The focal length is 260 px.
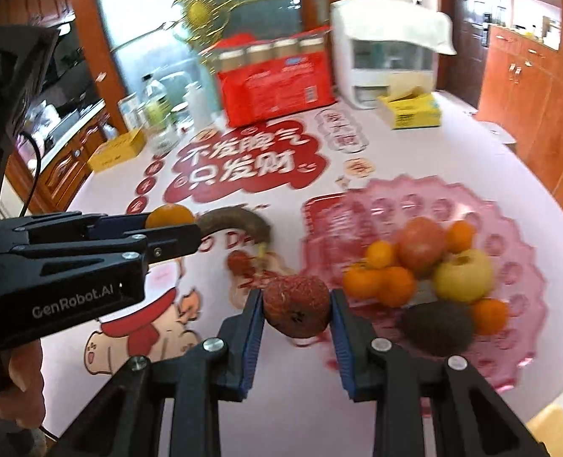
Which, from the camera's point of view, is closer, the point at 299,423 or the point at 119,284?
the point at 119,284

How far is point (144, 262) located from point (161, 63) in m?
0.804

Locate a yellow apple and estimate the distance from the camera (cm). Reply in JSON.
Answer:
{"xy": [462, 275], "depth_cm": 20.3}

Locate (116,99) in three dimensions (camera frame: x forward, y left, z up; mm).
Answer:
(638, 545, 417)

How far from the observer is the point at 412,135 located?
1.580 ft

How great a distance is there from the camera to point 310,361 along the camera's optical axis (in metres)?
0.239

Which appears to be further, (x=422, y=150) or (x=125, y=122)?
(x=125, y=122)

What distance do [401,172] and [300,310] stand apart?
0.388m

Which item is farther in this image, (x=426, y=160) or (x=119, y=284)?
(x=426, y=160)

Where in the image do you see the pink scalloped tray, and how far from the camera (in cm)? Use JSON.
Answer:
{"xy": [515, 242], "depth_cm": 21.0}

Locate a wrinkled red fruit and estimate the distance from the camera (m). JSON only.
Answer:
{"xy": [296, 306], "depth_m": 0.103}

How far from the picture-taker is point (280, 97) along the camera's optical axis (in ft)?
1.866

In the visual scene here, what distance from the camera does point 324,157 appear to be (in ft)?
1.526

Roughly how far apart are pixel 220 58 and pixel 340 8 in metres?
0.293

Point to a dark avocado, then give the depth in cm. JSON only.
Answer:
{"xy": [437, 326], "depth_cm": 18.7}

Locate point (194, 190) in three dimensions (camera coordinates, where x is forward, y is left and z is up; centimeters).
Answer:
(46.1, 16.2, 7.1)

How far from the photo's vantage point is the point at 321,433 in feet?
0.614

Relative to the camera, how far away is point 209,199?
43.6 cm

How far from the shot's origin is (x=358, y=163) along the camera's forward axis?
441mm

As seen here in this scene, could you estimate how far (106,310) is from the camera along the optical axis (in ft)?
0.226

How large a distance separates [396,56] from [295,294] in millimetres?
641
